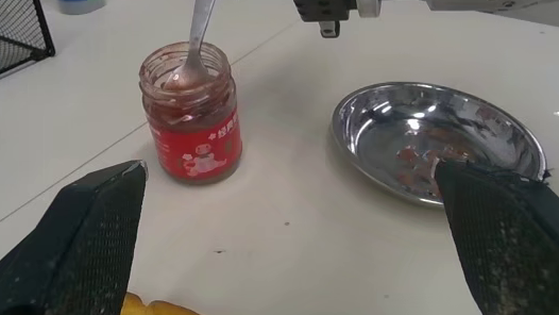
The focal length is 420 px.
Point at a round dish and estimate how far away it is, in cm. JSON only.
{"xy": [437, 138], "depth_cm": 31.4}
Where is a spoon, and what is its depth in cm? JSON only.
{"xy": [196, 38], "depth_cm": 25.3}
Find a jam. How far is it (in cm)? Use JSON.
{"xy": [190, 120], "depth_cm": 24.7}
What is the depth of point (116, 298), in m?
0.080
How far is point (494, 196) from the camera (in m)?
0.077
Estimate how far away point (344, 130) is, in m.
0.300
